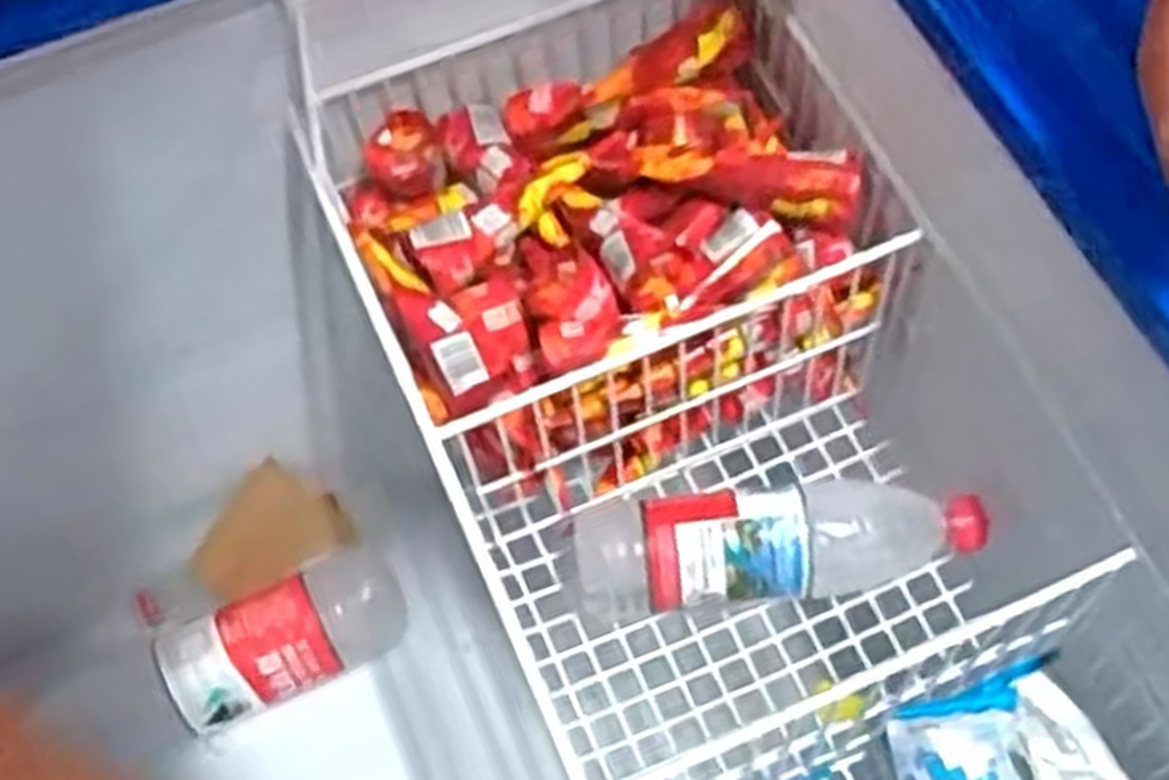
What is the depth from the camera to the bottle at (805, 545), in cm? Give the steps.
Edge pixels: (569, 566), (989, 516)
True size parallel to the image plane: about 23.5 cm
Size in the image = sqrt((989 - 569)^2 + (566 - 516)^2) = 423 px
Focal length: about 1270 px
Depth = focal length * true size / size in the image = 1270 * 23.5 / 423 = 70.6 cm
